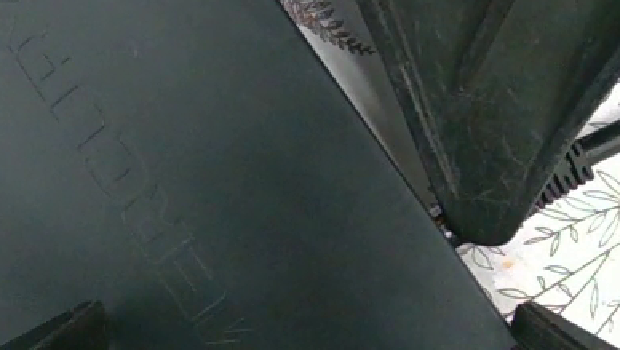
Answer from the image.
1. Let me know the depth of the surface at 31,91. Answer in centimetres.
15.7 centimetres.
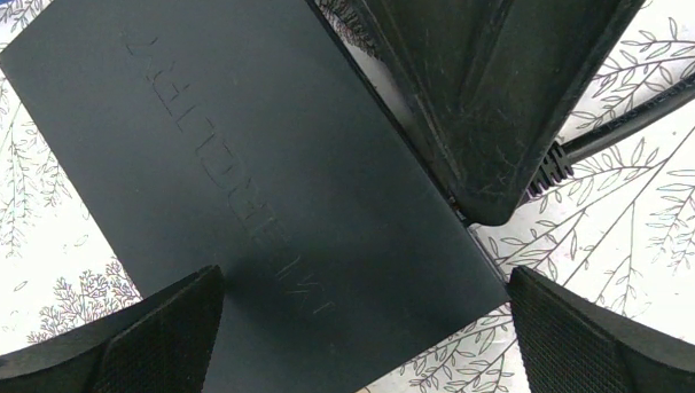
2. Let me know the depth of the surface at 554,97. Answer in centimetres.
11.0 centimetres.
